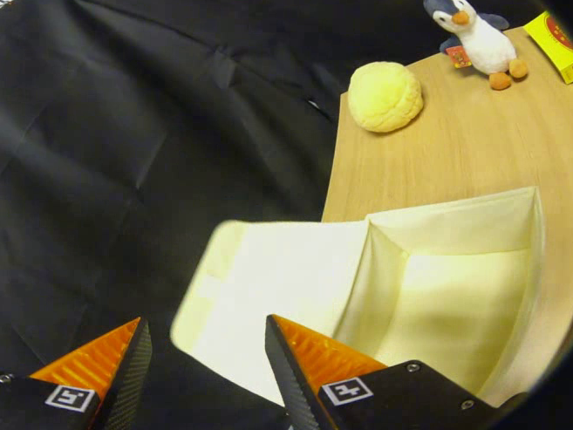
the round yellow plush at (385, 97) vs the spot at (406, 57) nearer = The round yellow plush at (385, 97).
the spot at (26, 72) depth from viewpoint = 18.7in.
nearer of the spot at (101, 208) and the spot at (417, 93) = The spot at (417, 93).
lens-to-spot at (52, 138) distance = 21.4in.
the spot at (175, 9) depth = 24.2in.
